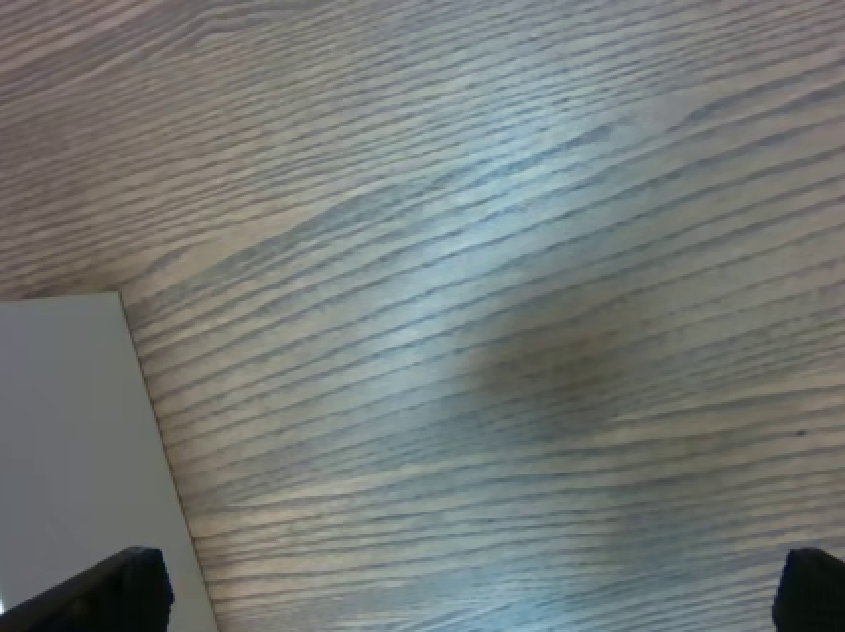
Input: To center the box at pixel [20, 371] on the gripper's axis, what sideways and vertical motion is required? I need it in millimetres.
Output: 158 mm to the left, 28 mm down.
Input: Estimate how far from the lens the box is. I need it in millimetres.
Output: 225 mm.
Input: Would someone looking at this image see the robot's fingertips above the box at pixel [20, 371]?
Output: No.
